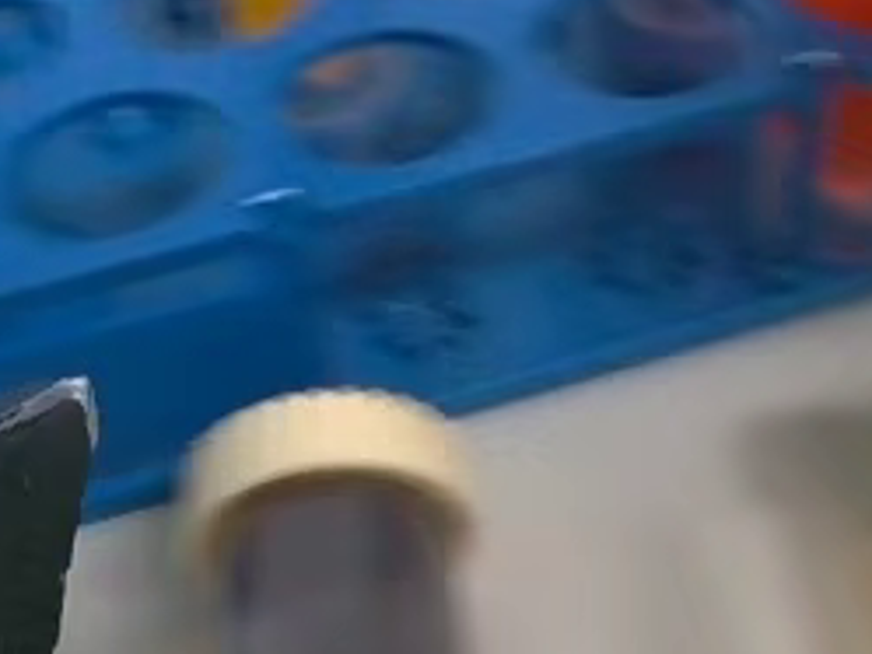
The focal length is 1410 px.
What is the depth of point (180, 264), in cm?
16.9
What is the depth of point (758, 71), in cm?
18.3
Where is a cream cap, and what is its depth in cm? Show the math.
Position in the image: (341, 431)
Endpoints: (184, 491), (462, 456)
Size in the image = √((462 - 184)² + (491 - 456)²) = 280 px
Physical size ≈ 3.3 cm
Depth = focal length · physical size / size in the image = 1410 · 3.3 / 280 = 16.6 cm
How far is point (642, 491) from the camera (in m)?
0.190
